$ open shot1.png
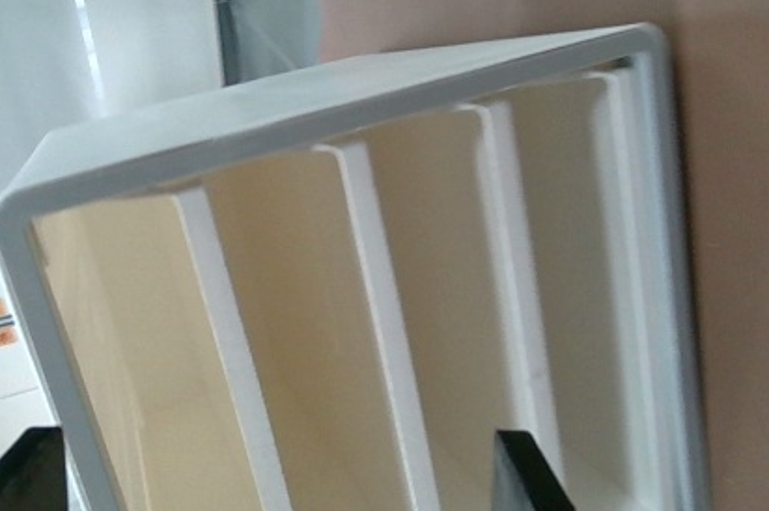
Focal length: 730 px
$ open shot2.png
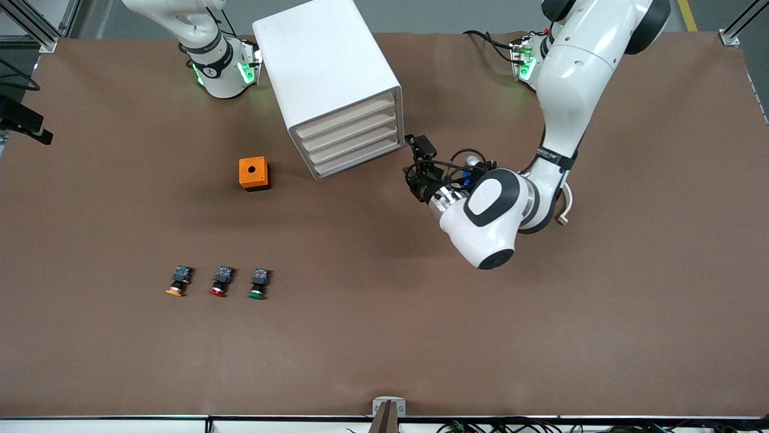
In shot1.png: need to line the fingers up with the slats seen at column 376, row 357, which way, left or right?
right

